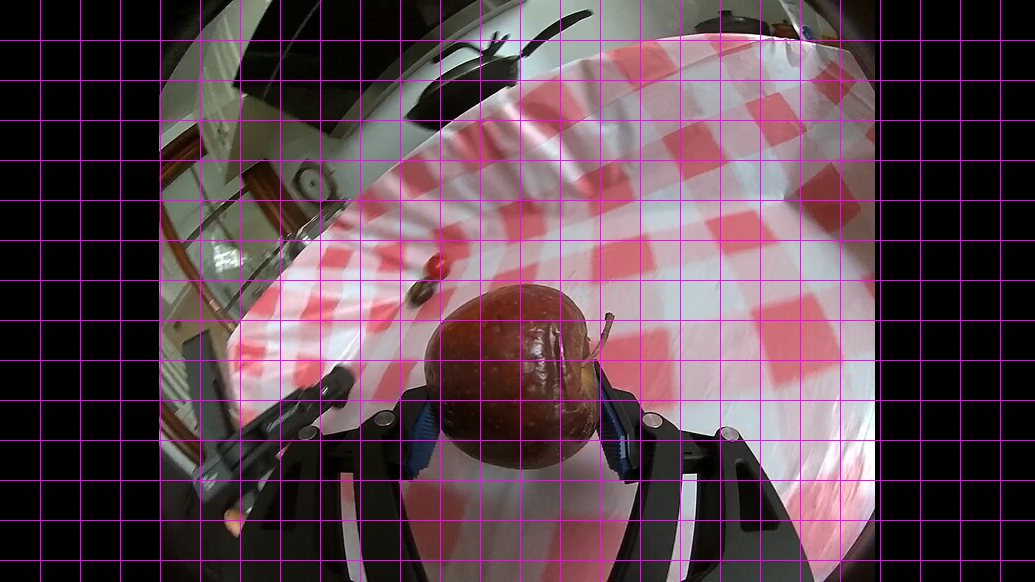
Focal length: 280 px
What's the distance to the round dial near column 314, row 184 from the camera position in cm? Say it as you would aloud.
Ninety-five centimetres.
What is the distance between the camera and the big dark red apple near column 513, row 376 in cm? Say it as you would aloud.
Seven centimetres.
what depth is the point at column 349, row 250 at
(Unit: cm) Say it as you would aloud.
Forty-one centimetres.
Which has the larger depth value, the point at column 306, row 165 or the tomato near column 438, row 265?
The point at column 306, row 165.
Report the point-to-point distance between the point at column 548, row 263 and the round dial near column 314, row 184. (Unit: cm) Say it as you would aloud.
One hundred twenty-nine centimetres.
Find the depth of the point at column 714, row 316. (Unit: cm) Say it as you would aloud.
Fourteen centimetres.
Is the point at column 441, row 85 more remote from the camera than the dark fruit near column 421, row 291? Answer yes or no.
Yes.
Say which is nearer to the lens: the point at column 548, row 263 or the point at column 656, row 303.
The point at column 656, row 303.
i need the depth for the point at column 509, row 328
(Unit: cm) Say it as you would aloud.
Eight centimetres.
